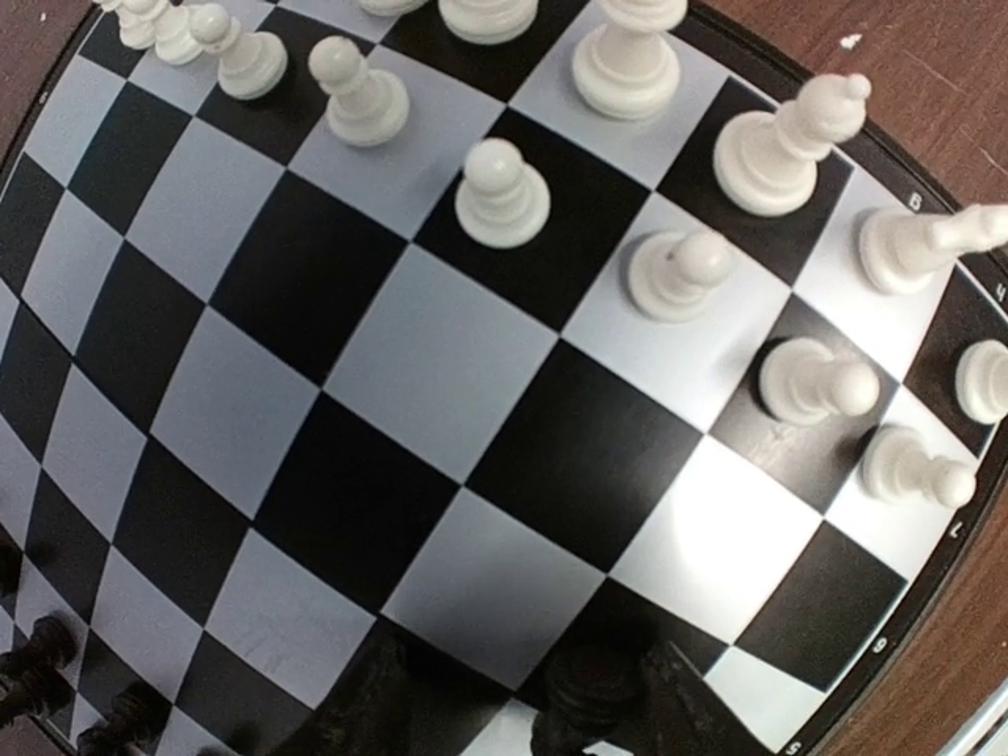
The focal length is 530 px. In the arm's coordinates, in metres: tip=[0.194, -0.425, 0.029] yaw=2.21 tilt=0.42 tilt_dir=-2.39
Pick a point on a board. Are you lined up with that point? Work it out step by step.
Board: at (309, 426)
Where the gripper would land: (524, 664)
Offset right in the picture: about -0.040 m
Offset up in the picture: about 0.047 m
Picture right, in the arm's axes = (cos(yaw), sin(yaw)) = (cos(2.21), sin(2.21)) = (-0.597, 0.803)
Picture up, in the arm's axes = (-sin(yaw), cos(yaw)) = (-0.803, -0.597)
Move = offset right * picture right + offset up * picture up = -0.040 * (-0.597, 0.803) + 0.047 * (-0.803, -0.597) = (-0.014, -0.060) m
New position = tip + move = (0.194, -0.425) + (-0.014, -0.060) = (0.180, -0.485) m
Length of the move = sqrt((-0.014)^2 + (-0.060)^2) = 0.062 m
Lined up (within 0.02 m)? 0.062 >= 0.02, so no
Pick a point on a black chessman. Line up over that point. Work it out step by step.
Black chessman: at (592, 684)
Where the gripper would land: (524, 664)
Offset right in the picture: about 0.013 m
Offset up in the picture: about 0.001 m
Picture right, in the arm's axes = (cos(yaw), sin(yaw)) = (cos(2.21), sin(2.21)) = (-0.597, 0.803)
Picture up, in the arm's axes = (-sin(yaw), cos(yaw)) = (-0.803, -0.597)
Move = offset right * picture right + offset up * picture up = 0.013 * (-0.597, 0.803) + 0.001 * (-0.803, -0.597) = (-0.009, 0.010) m
New position = tip + move = (0.194, -0.425) + (-0.009, 0.010) = (0.185, -0.415) m
Length of the move = sqrt((-0.009)^2 + 0.010^2) = 0.013 m
Lined up before the move (within 0.02 m)? 0.013 < 0.02, so yes
